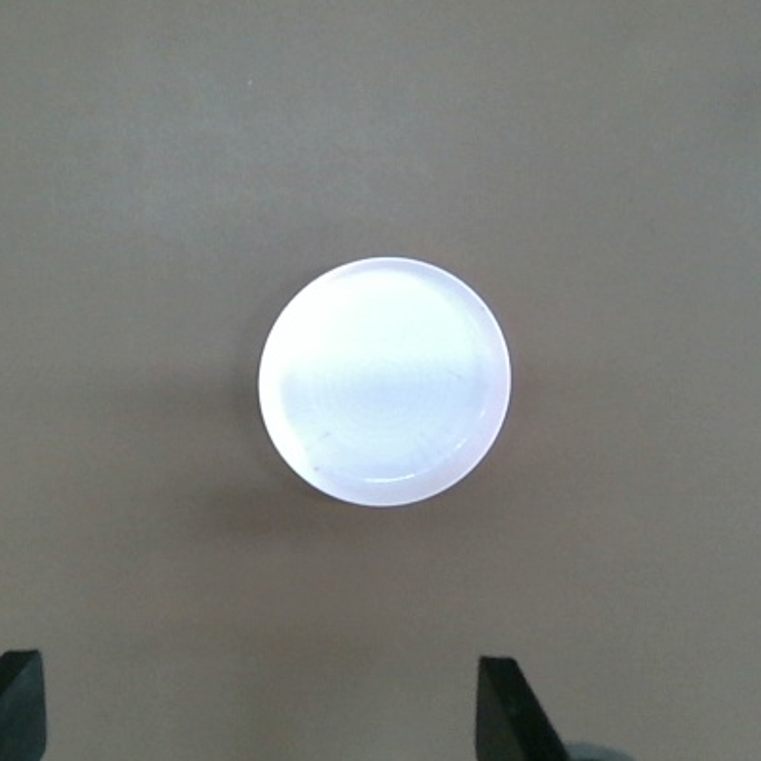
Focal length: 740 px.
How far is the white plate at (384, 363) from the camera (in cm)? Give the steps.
Actual size ≈ 18.5 cm
Edge pixels: (295, 471), (473, 293)
Size in pixels = √((473 - 295)² + (471 - 293)²) = 252 px
Depth = focal length × actual size / size in pixels = 740 × 18.5 / 252 = 54.3 cm
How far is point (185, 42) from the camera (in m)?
0.509
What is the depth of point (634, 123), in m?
0.530
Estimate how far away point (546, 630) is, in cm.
60.5
